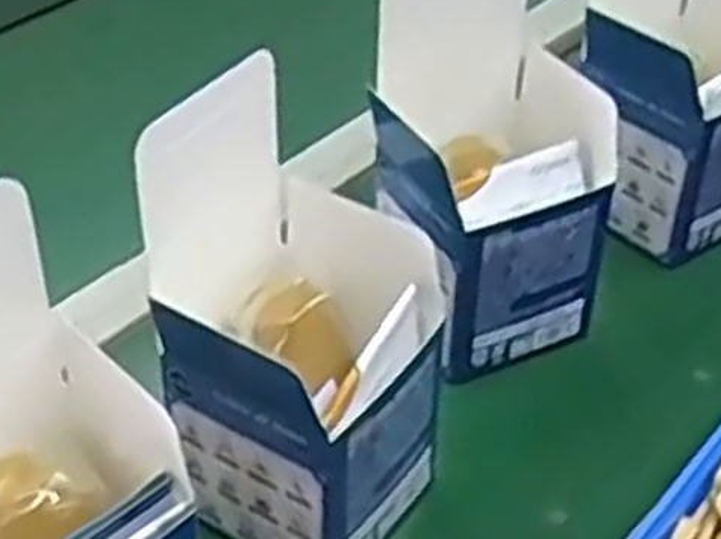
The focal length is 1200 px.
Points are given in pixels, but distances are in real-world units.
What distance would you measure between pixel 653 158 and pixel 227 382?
0.292 m

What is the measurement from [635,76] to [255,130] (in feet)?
0.764

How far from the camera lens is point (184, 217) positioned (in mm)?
432

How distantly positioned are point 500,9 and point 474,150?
6.5 centimetres

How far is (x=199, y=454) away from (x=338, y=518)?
0.207 ft

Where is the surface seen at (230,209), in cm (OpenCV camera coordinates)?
(-5.0, -2.3, 46.0)

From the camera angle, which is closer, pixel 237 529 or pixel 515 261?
pixel 237 529

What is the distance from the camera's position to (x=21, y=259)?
0.394 metres

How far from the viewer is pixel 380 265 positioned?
47.2 cm

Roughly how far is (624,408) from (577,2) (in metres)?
0.204

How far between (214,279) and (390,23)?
0.146 metres

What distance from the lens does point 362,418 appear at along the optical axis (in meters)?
0.435

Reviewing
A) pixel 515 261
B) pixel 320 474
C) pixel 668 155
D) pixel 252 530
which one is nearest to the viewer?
pixel 320 474

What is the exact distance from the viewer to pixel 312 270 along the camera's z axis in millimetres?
492

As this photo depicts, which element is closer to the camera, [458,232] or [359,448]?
[359,448]

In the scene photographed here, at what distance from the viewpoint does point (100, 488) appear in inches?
16.76

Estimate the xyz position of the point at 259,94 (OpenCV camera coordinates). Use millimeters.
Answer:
(-38, -66, 451)

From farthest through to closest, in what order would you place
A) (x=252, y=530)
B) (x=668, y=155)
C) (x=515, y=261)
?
1. (x=668, y=155)
2. (x=515, y=261)
3. (x=252, y=530)

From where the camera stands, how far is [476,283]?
0.537 metres

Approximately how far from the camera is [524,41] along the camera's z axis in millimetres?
562

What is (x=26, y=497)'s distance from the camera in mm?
387

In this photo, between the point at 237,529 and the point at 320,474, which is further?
the point at 237,529

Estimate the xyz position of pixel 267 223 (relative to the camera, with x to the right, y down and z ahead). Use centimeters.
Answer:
(-3.8, -1.9, 48.5)
